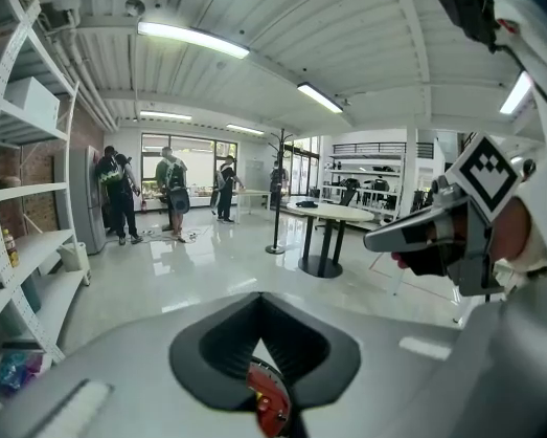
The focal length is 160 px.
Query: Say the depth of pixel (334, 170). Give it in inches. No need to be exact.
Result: 154 in
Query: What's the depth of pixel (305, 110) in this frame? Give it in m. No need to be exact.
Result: 3.43 m
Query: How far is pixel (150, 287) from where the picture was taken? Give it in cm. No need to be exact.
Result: 117 cm
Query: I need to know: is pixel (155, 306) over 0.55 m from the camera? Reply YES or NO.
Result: YES
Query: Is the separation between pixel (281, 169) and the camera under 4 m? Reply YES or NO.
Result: YES
